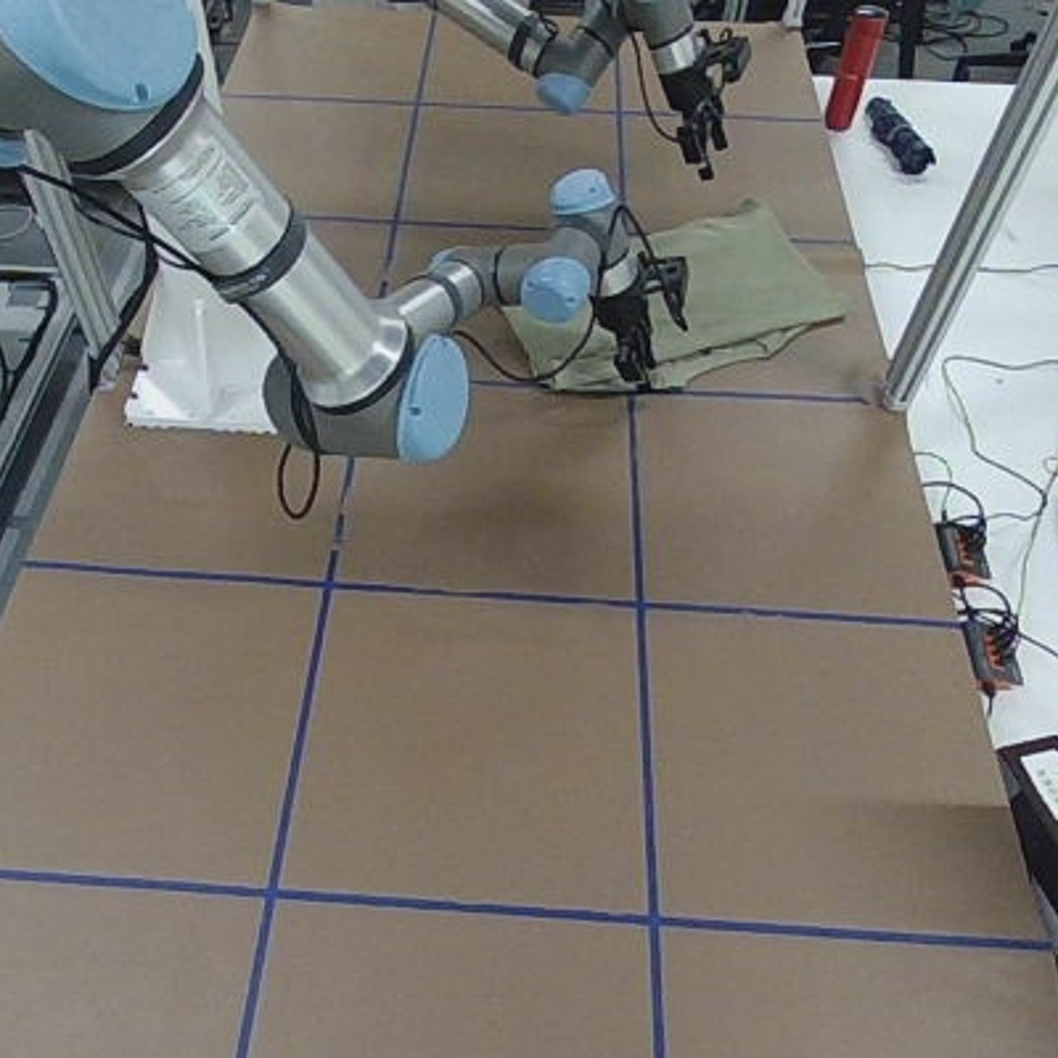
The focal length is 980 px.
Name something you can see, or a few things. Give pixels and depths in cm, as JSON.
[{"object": "red cardboard tube", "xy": [863, 43], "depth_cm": 195.8}, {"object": "orange black connector block", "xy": [961, 540], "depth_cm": 138.1}, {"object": "folded navy umbrella", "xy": [897, 133], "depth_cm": 203.0}, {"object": "black power adapter", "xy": [1046, 781], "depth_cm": 114.2}]
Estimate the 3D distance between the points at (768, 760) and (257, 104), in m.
1.639
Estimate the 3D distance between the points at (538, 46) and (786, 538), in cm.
86.5
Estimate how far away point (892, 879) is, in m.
1.035
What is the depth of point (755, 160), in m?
1.855
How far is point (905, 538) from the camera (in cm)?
130.5
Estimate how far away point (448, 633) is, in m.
1.217
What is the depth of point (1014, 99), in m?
1.096
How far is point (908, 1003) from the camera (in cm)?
96.0
